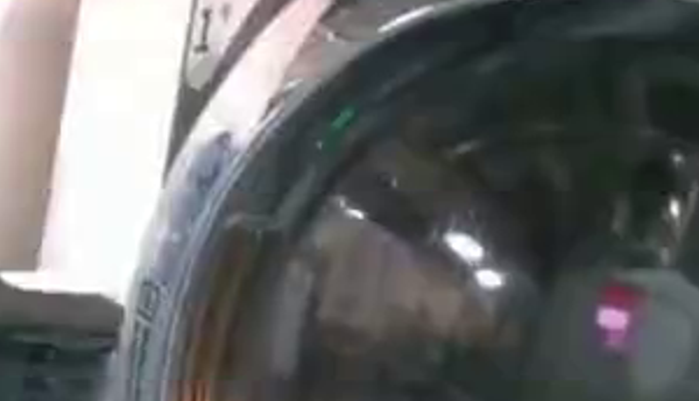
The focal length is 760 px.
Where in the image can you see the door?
[611,294]

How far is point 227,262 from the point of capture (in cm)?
45.8

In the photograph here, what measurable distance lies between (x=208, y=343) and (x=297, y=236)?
0.284ft

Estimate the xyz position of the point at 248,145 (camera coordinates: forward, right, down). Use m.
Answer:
(0.435, -0.058, -0.030)

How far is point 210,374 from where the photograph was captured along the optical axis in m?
0.465

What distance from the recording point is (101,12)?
2.038 meters

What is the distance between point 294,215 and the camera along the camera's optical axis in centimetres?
46.9

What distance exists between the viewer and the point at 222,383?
1.545ft

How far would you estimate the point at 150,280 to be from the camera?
463 millimetres

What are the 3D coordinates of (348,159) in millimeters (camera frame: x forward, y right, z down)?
(457, -2, -23)

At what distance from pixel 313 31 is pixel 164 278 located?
0.552 feet

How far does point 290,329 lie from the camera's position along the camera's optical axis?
1.581ft

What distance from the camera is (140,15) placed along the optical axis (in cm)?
194.3
